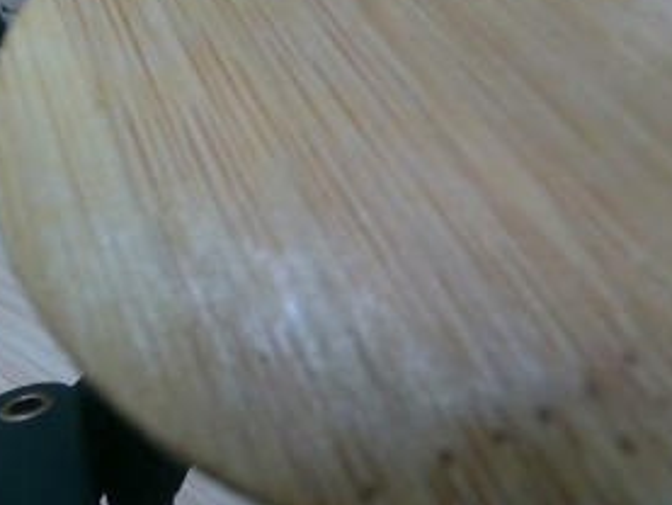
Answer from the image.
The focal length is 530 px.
distance camera pixel (x=64, y=362)
Tell me briefly. I'd say 19.9 cm.
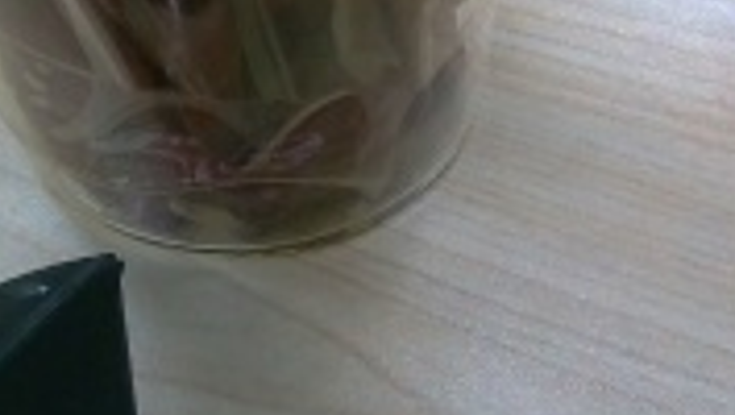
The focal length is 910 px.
distance camera pixel (x=47, y=230)
Tell me briefly. I'd say 11.8 cm.
